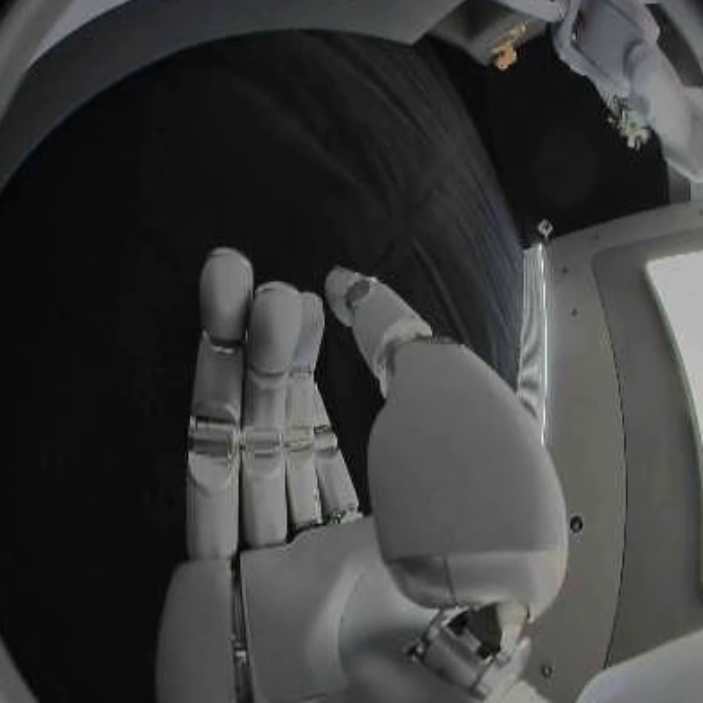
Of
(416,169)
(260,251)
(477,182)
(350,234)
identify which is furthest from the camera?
(477,182)

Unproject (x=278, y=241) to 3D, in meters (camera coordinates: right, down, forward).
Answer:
(-0.210, -0.257, 0.666)

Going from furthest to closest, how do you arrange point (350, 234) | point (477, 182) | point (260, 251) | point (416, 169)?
point (477, 182) > point (416, 169) > point (350, 234) > point (260, 251)

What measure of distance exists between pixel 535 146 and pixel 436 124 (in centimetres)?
138.3

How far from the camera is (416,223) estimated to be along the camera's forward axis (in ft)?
3.604

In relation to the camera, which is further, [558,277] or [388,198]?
[558,277]

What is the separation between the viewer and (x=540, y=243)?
2.341 meters

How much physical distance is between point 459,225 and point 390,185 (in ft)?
2.194

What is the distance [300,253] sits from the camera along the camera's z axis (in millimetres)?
708

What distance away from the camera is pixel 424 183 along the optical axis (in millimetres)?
1171

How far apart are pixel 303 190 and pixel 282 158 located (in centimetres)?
11.2

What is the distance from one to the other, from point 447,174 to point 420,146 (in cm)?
28.0

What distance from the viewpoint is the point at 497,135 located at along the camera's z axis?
1.891m

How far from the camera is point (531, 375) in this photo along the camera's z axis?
1951 mm

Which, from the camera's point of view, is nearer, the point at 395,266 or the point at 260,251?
the point at 260,251

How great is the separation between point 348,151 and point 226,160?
1.603 feet

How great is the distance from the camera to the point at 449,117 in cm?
151.4

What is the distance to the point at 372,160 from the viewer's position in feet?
3.065

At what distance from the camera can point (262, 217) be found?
63.5 cm

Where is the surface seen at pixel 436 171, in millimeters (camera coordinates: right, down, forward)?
(499, -881, 1275)

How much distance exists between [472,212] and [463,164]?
1.107ft

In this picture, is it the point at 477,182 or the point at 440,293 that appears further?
the point at 477,182

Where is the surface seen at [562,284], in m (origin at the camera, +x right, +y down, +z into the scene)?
(2.181, -0.622, 1.934)
